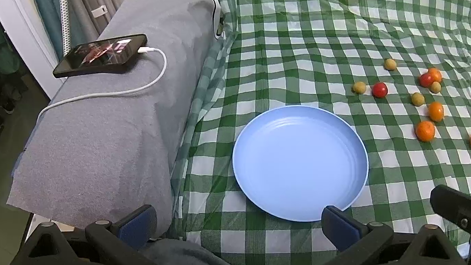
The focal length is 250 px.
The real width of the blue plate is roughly eight inches.
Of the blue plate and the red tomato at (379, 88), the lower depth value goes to the blue plate.
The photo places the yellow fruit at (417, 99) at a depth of sixteen inches.
